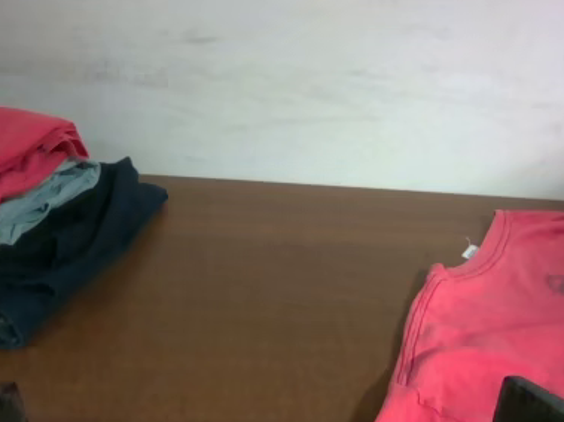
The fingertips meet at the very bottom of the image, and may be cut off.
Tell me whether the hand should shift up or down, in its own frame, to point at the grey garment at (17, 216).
down
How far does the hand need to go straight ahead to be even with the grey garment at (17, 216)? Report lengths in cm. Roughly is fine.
29
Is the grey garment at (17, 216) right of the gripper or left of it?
left
